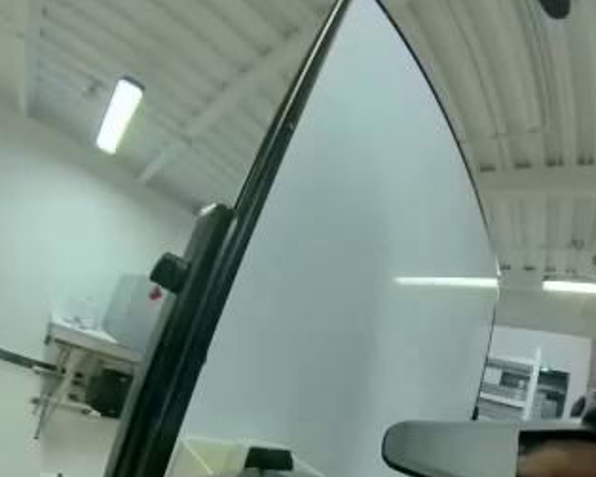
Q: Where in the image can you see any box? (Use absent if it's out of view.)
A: (x=200, y=458)
